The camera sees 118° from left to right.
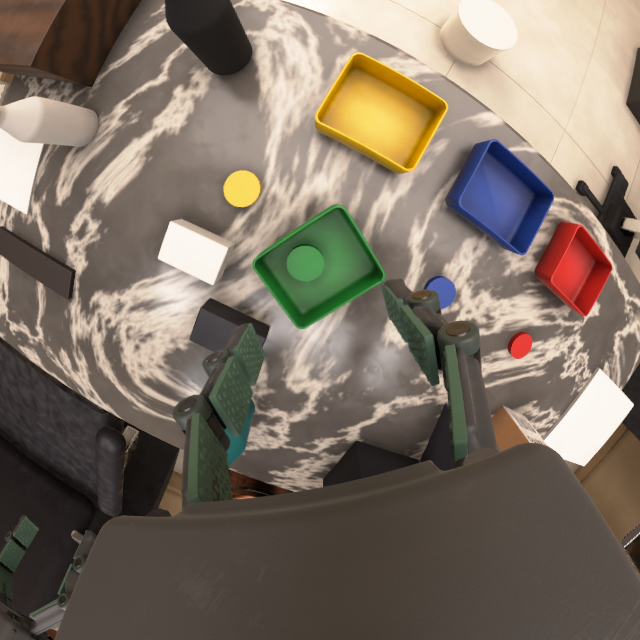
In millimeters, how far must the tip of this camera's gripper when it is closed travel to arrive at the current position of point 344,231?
223

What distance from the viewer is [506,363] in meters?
0.440

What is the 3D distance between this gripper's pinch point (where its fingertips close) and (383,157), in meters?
0.223

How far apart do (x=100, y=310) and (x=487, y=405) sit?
19.70 inches

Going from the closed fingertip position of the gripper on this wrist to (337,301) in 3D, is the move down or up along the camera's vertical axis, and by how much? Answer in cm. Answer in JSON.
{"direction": "up", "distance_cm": 2.9}

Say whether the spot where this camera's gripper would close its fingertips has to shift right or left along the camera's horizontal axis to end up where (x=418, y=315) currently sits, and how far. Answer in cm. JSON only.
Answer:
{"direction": "right", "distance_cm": 4.1}

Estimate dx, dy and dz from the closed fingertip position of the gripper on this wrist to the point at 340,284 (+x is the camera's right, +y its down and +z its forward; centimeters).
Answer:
(2.5, -5.2, 21.5)

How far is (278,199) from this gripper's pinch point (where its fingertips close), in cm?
23.7

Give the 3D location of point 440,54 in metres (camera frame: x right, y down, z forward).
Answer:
(0.471, -1.038, 0.840)

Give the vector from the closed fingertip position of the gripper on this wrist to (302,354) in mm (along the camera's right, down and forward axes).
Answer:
(-25, 40, 256)

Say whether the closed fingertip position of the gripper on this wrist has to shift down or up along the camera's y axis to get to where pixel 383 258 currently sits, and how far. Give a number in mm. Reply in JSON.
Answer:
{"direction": "up", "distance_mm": 84}

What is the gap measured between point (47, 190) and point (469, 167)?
594mm

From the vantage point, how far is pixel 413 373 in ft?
1.448

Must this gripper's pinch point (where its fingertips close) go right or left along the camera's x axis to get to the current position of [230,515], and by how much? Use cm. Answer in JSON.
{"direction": "left", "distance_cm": 1.7}

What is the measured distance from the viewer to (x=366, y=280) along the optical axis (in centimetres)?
36.8

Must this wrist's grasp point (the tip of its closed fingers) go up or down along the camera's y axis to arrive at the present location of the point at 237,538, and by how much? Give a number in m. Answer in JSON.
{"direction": "down", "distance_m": 0.027}

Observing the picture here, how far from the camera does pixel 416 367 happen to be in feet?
1.435

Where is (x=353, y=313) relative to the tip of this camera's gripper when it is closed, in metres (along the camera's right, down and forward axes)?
(0.043, -0.016, 0.234)

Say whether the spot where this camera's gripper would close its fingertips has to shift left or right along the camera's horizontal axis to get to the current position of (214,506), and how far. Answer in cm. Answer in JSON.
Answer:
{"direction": "left", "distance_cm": 2.2}

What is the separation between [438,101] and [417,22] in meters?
1.093
